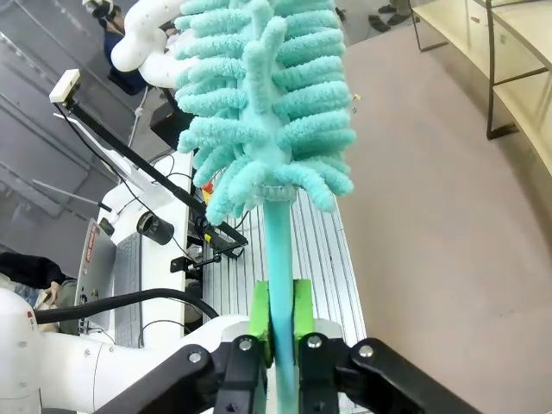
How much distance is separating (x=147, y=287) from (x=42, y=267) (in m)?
0.941

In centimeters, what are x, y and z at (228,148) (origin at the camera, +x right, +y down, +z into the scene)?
(-1.7, -2.2, 10.8)

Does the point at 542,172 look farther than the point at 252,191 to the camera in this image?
Yes

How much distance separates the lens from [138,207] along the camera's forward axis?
1184 millimetres

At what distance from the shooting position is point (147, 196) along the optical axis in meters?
1.038

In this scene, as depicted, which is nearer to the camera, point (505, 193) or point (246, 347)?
point (246, 347)

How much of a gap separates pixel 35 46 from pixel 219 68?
4444 millimetres

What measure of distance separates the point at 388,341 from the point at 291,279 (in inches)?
19.84

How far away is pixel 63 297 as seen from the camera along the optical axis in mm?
1169

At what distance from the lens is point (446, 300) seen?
50.8 centimetres

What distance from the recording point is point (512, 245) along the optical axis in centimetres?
48.2

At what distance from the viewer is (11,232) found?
7.708ft

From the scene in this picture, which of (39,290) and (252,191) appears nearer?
(252,191)

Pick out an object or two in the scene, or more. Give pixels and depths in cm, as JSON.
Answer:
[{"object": "teal fluffy duster", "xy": [268, 96], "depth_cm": 9.7}]

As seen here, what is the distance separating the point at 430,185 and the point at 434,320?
29.1 cm

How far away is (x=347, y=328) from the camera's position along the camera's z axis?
2.300ft

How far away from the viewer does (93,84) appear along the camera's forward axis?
11.596 feet

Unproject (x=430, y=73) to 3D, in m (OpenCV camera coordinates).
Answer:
(0.449, -0.404, 0.771)
